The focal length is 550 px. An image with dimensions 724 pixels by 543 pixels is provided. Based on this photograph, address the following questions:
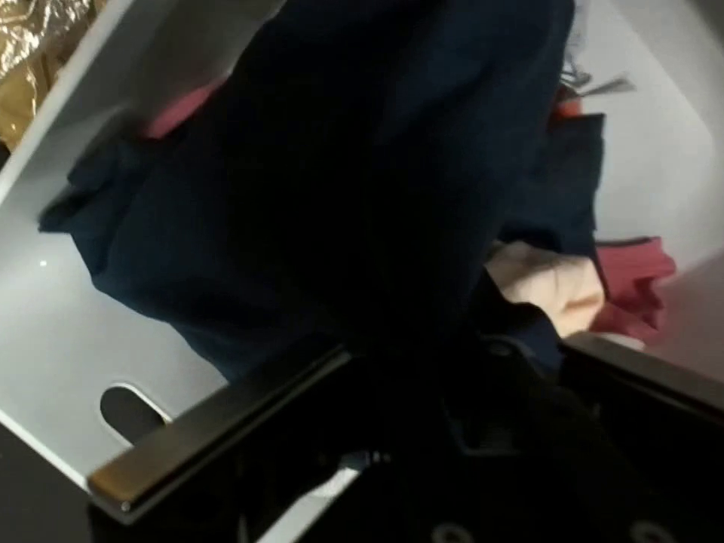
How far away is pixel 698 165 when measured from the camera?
11.94 inches

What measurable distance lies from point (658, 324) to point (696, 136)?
10.0 cm

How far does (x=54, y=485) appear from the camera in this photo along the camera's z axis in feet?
1.421

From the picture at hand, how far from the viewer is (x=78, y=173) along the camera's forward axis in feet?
0.812

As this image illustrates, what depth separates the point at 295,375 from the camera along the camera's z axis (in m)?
0.115

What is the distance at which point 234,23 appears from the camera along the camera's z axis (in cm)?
28.7

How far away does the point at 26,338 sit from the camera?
301 mm

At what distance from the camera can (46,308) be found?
0.317m

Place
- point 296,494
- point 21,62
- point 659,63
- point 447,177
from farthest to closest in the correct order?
point 659,63, point 21,62, point 447,177, point 296,494

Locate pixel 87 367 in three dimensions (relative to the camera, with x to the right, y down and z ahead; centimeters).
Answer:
(-16.3, 5.7, 31.9)

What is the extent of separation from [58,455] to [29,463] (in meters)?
0.184

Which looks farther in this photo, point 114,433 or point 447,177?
point 114,433

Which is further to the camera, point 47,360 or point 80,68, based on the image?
point 47,360

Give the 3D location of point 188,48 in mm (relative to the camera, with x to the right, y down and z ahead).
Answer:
(-83, -107, 261)

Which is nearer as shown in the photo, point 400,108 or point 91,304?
point 400,108

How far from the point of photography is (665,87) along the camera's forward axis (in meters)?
0.290

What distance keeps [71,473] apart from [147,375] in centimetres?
7.6

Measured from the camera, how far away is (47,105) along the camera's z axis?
183 millimetres

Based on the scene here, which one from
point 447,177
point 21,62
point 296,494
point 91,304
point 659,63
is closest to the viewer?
point 296,494

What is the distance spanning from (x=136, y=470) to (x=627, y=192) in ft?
0.988

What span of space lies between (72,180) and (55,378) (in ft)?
0.395

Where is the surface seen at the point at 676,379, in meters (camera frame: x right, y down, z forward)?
(0.064, 0.022, 0.118)

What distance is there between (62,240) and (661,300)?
1.146 feet
